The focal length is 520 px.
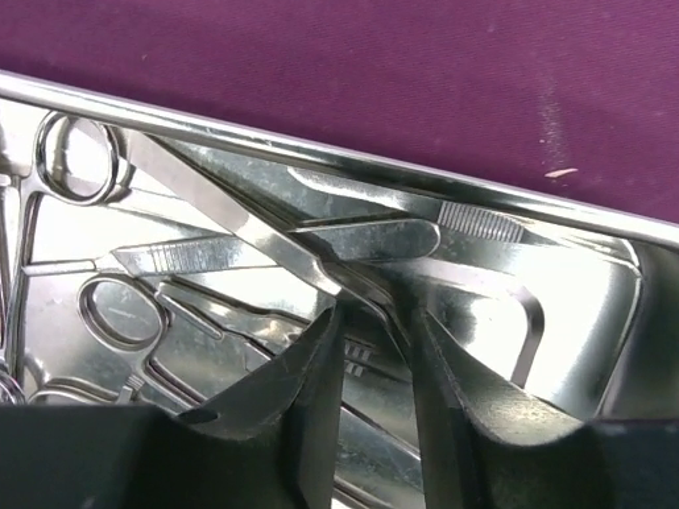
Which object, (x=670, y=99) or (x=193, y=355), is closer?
(x=670, y=99)

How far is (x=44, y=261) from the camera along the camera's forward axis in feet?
0.543

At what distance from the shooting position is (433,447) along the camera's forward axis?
91 millimetres

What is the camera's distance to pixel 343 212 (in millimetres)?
147

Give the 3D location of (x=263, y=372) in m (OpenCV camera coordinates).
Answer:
(-0.014, 0.022, 0.097)

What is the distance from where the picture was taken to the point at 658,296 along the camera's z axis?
0.134 meters

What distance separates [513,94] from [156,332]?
12.7 cm

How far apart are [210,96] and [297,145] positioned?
5.4cm

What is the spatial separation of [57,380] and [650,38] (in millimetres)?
203

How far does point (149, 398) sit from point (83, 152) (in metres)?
0.081

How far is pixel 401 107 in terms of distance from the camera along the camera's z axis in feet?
0.446

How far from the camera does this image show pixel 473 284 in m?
0.146

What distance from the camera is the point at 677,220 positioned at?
133 millimetres

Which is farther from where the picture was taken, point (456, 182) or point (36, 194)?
point (36, 194)

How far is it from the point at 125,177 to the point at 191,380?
0.067 meters

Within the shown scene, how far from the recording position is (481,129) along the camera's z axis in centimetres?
13.4

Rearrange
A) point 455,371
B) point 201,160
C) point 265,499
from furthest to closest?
1. point 201,160
2. point 455,371
3. point 265,499

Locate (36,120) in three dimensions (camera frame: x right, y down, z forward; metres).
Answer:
(-0.085, -0.038, 0.152)

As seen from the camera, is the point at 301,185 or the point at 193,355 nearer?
the point at 301,185

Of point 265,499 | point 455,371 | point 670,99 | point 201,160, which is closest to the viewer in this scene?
point 265,499

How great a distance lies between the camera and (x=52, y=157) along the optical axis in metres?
0.155

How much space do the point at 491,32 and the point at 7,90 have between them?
0.108 m

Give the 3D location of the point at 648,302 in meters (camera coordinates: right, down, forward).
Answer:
(0.087, 0.014, 0.138)
